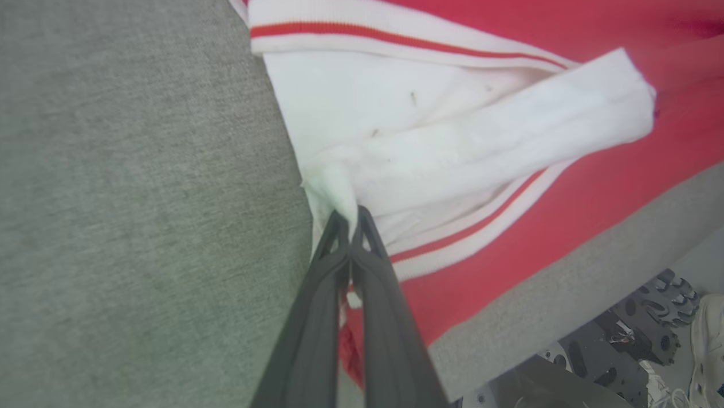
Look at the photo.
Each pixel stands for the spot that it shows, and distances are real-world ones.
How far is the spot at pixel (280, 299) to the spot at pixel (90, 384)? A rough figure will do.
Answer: roughly 7 cm
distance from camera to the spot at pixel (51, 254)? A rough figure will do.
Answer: roughly 9 cm
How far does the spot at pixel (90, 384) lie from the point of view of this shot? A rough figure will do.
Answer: roughly 10 cm
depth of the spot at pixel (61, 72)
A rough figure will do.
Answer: roughly 9 cm
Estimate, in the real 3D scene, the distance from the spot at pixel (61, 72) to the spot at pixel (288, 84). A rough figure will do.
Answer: roughly 8 cm
